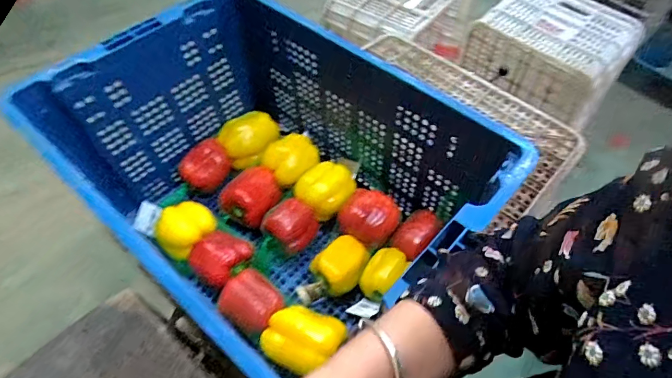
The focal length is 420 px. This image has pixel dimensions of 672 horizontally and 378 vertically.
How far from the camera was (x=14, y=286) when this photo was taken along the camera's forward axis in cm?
147.3

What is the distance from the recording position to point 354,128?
740 millimetres

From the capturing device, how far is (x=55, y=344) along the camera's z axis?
0.49m

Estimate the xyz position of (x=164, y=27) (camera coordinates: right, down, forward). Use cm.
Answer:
(-25.4, -24.2, 64.8)

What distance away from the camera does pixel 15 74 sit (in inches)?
84.49

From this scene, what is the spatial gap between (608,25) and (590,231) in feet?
4.19

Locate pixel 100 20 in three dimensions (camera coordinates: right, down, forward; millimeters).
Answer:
(-1173, -850, 2207)

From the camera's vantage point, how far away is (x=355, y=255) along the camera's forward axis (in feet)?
2.32

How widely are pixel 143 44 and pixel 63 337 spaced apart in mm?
408

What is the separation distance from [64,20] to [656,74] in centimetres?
275.0

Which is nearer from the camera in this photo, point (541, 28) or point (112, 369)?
point (112, 369)

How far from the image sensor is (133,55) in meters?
0.64

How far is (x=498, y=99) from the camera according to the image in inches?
39.66

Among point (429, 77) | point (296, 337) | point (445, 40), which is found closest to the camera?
point (296, 337)

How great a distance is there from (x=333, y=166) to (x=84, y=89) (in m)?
0.40

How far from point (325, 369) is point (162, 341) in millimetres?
303

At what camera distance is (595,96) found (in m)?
1.16

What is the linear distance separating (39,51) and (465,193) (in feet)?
7.67

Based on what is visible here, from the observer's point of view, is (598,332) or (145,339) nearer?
(598,332)

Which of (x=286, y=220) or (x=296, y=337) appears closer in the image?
(x=296, y=337)

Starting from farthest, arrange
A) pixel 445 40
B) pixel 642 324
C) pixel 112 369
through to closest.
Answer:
pixel 445 40
pixel 112 369
pixel 642 324

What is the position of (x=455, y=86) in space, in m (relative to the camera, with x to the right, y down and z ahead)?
(0.315, -0.268, 1.071)

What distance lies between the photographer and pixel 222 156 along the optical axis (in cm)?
81.2
